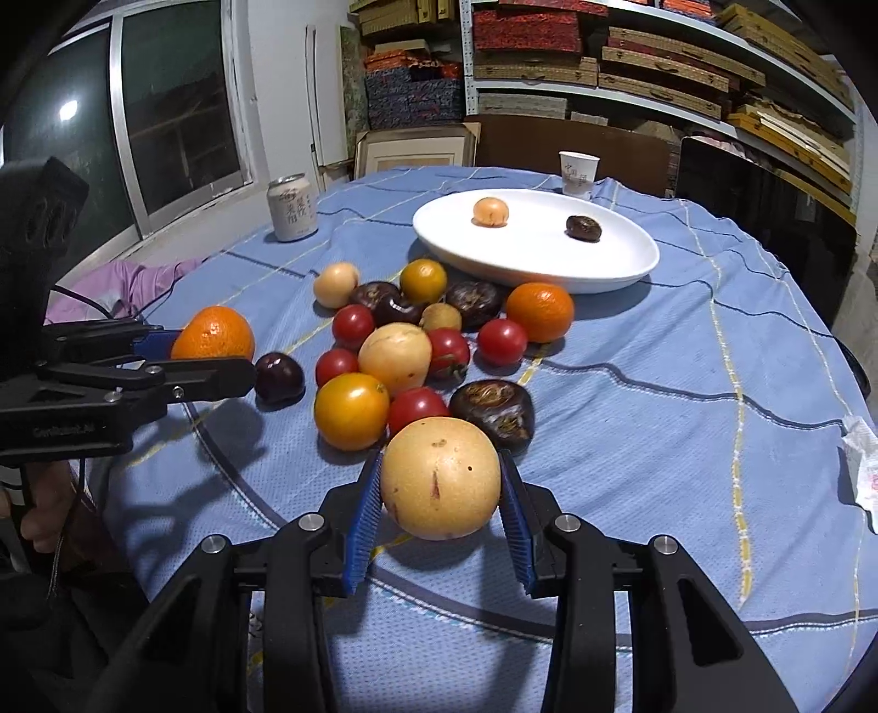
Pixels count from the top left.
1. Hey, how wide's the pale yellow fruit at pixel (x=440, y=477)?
It's about 3.8 cm across.
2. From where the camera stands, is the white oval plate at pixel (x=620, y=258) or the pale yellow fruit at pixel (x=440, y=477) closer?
I'd say the pale yellow fruit.
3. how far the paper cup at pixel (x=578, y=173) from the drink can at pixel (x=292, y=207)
Looks like 46.6 cm.
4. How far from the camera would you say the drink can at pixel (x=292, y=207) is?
Looks like 38.2 cm.
